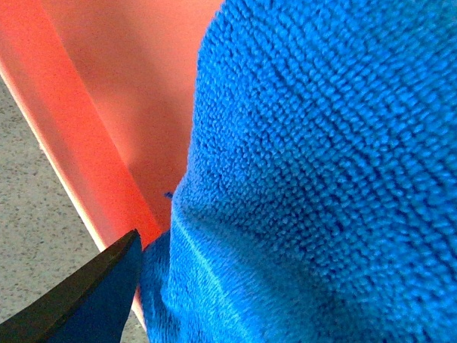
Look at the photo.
(1) Estimate the distance from the fingertips to the salmon-pink bin at pixel (x=94, y=102). (in mm)
Solution: 209 millimeters.
(2) offset fingertips→the blue towel at pixel (x=335, y=162), gripper frame, all three axes
(in mm)
Solution: Right: 14 millimeters; up: 39 millimeters; back: 17 millimeters.
